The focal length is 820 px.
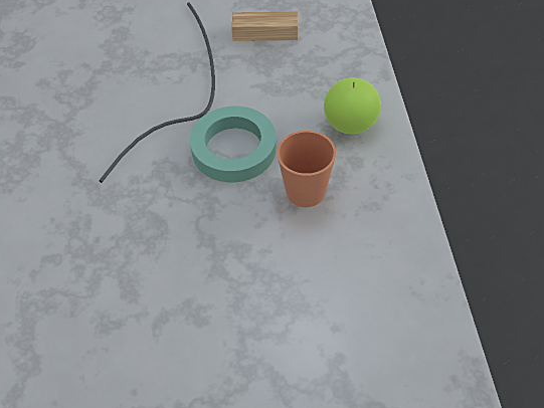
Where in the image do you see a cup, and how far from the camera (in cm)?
(306, 160), 105.7 cm

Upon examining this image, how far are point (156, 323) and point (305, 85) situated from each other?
0.424 m

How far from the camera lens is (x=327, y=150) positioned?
40.37 inches

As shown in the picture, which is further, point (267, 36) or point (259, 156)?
point (267, 36)

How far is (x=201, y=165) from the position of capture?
1078 millimetres

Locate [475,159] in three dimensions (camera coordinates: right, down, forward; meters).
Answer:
(0.496, -0.109, 2.038)

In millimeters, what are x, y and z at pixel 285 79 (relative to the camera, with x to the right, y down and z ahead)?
(19, -180, 1190)

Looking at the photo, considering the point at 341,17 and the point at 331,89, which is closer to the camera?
the point at 331,89

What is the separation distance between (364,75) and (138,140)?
0.338 meters

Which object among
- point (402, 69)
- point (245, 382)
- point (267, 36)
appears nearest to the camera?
point (245, 382)

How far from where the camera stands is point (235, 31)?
1226 millimetres

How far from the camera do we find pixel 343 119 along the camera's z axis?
1.080m

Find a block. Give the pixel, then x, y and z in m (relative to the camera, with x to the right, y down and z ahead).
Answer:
[264, 26], at (-0.011, -0.263, 1.218)

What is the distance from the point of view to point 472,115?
83.66 inches

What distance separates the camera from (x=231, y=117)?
1118mm

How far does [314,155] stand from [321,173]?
6.6 centimetres

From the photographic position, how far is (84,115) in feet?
3.806

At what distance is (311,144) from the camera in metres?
1.037

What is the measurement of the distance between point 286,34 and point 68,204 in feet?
1.369
